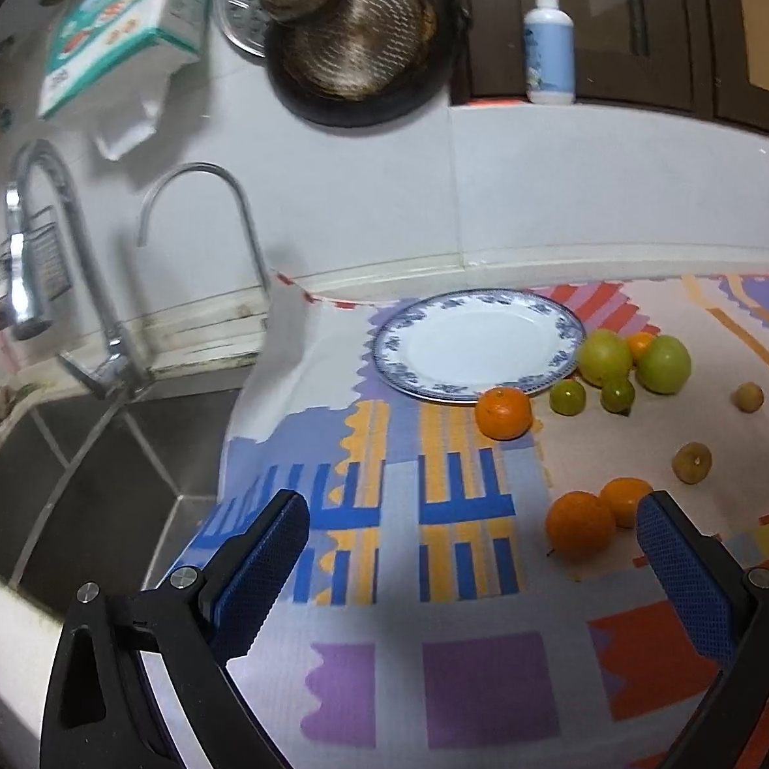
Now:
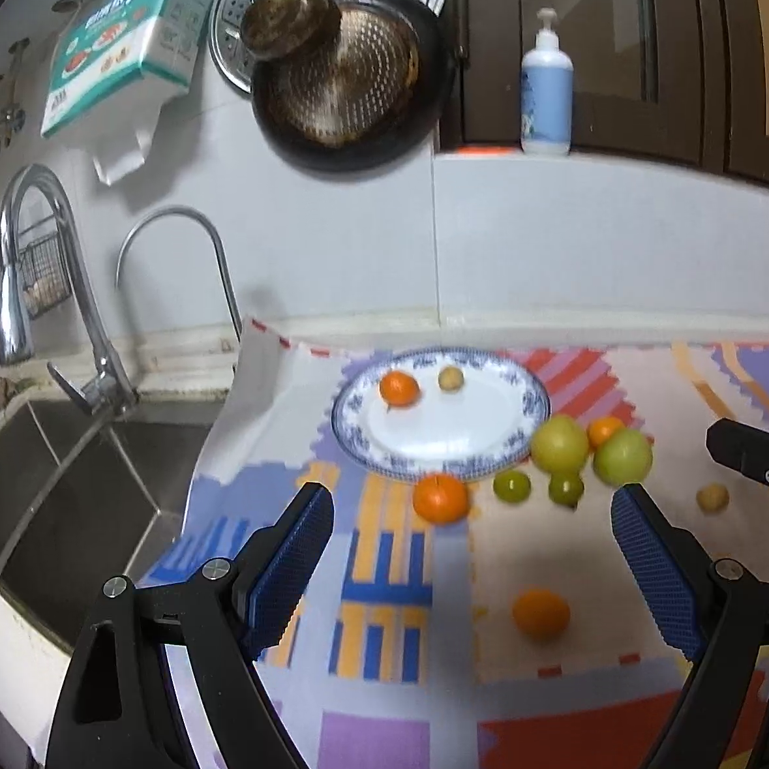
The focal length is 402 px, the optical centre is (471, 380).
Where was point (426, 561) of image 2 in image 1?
[500, 473]
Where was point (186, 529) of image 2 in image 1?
[226, 493]
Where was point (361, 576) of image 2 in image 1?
[436, 497]
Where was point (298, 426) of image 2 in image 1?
[335, 374]
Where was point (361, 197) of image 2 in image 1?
[380, 150]
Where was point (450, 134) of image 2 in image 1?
[459, 89]
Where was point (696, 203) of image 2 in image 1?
[693, 144]
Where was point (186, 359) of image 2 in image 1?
[202, 331]
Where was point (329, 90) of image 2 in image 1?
[346, 48]
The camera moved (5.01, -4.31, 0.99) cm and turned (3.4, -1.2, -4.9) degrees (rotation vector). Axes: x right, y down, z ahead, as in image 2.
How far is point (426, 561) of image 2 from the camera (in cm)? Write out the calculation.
Match in image 1: (500, 473)
Lens distortion: too large to triangulate
Estimated depth: about 25.8 cm
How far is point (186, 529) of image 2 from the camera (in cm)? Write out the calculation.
Match in image 1: (226, 493)
Lens distortion: too large to triangulate
Estimated depth: about 28.9 cm
